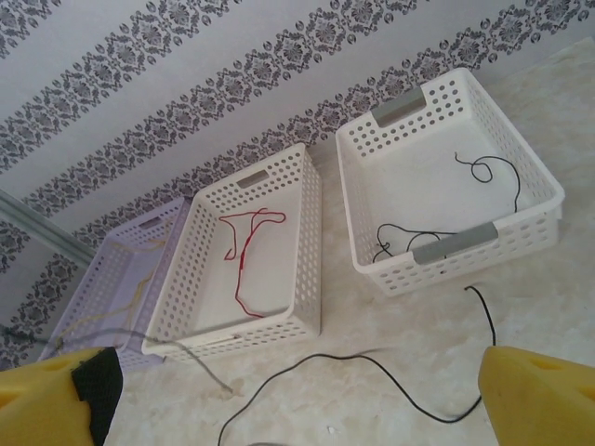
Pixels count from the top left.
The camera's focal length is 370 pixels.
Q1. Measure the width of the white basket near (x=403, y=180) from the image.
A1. Close to 209 millimeters.

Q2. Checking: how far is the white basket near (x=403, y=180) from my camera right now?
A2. 556 millimeters or so.

